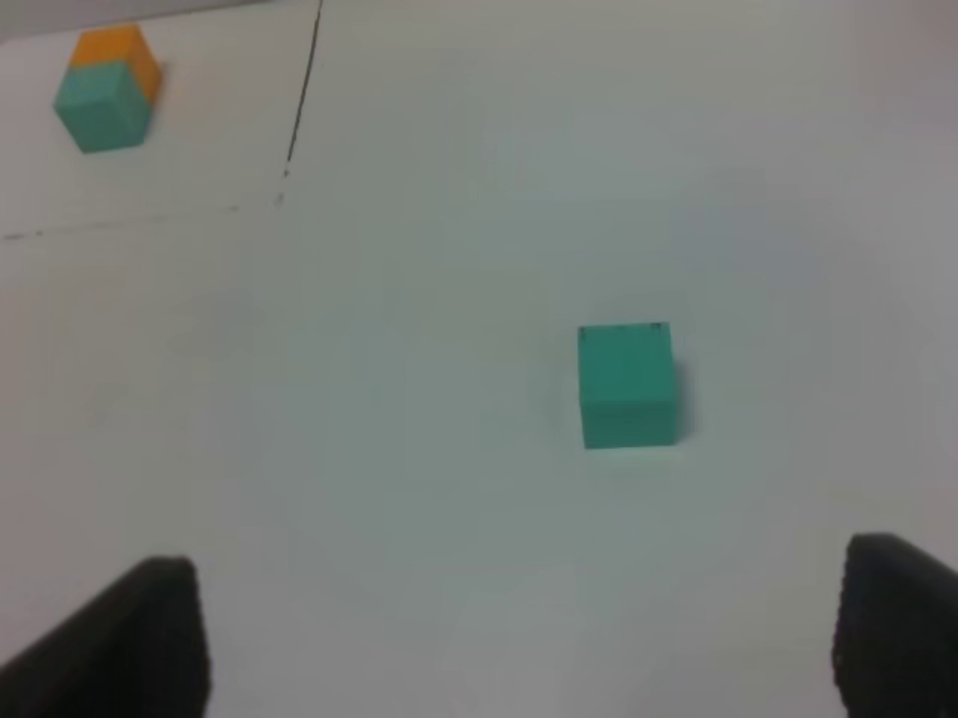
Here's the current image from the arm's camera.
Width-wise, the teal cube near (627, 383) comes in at 4.2 cm.
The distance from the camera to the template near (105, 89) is 56.2 cm.
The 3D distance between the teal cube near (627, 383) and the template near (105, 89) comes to 38.4 cm.
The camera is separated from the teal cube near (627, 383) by 38.2 cm.
